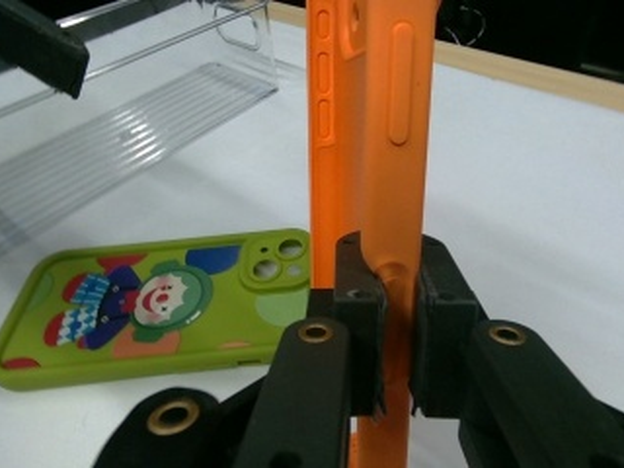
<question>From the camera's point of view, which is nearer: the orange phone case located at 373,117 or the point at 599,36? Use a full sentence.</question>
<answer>Depth-wise, of the orange phone case located at 373,117 and the point at 599,36, the nearer is the orange phone case located at 373,117.</answer>
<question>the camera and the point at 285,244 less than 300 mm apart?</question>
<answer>Yes.</answer>
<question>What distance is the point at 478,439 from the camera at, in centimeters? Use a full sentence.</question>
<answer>From where the picture was taken, the point at 478,439 is about 6.6 cm away.</answer>
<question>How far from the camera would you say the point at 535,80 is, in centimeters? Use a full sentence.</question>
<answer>The distance between the lens and the point at 535,80 is 39.6 cm.</answer>
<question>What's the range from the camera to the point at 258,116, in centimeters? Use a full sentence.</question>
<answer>From the lens, the point at 258,116 is about 35.0 cm away.</answer>
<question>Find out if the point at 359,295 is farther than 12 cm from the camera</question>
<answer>No.</answer>
